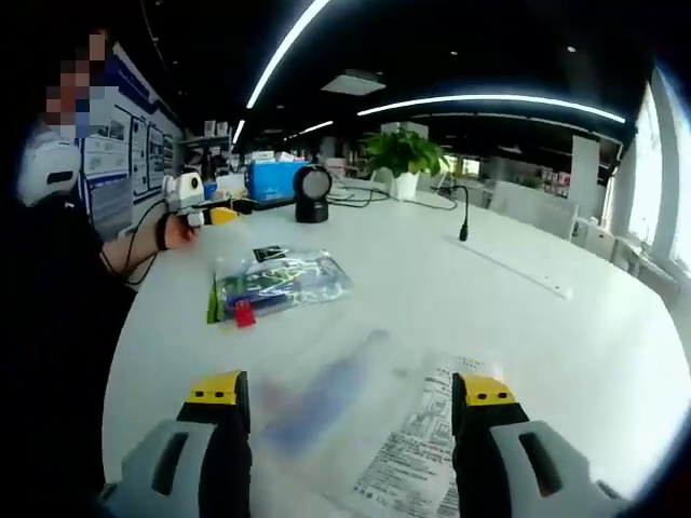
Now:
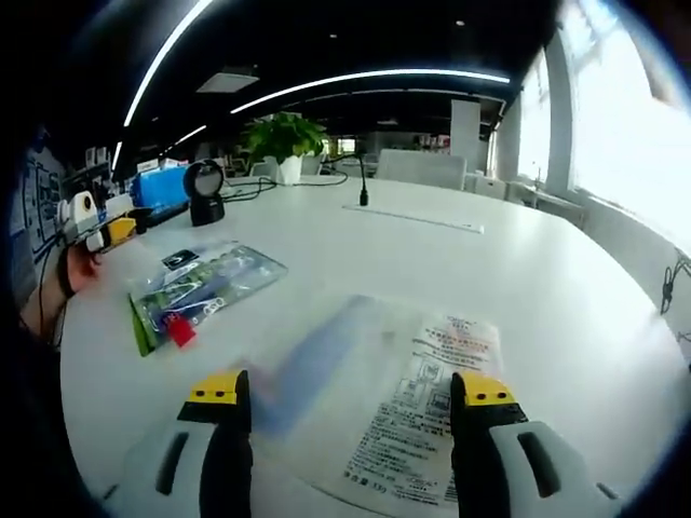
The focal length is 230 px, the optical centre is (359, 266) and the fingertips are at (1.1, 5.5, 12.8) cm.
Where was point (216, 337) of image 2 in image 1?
[271, 330]
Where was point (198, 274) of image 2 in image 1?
[278, 273]
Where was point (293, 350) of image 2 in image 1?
[328, 366]
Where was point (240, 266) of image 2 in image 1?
[316, 276]
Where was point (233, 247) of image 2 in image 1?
[319, 256]
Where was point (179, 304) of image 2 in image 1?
[253, 294]
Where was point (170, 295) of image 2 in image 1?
[248, 283]
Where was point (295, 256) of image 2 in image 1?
[373, 278]
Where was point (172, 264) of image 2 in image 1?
[260, 256]
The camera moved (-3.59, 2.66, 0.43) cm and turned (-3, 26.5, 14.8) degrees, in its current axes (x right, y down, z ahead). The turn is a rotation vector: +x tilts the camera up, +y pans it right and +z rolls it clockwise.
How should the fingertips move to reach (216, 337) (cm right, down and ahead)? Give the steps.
Same point in image 1: (271, 330)
Lens distortion: too large to triangulate
Depth ~ 13.9 cm
Right of the camera ~ -10.6 cm
Down from the camera ~ 5.2 cm
From the fingertips = (right, down, depth) - fingertips = (-10.6, 5.2, 13.9) - (1.1, 5.5, 12.8) = (-11.7, -0.3, 1.1) cm
Between the fingers? no
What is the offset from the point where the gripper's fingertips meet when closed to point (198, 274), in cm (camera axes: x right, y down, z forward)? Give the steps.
Same point in image 1: (278, 273)
Lens distortion: too large to triangulate
Depth ~ 18.8 cm
Right of the camera ~ -16.2 cm
Down from the camera ~ 0.8 cm
From the fingertips = (right, down, depth) - fingertips = (-16.2, 0.8, 18.8) - (1.1, 5.5, 12.8) = (-17.3, -4.7, 6.0) cm
Between the fingers? no
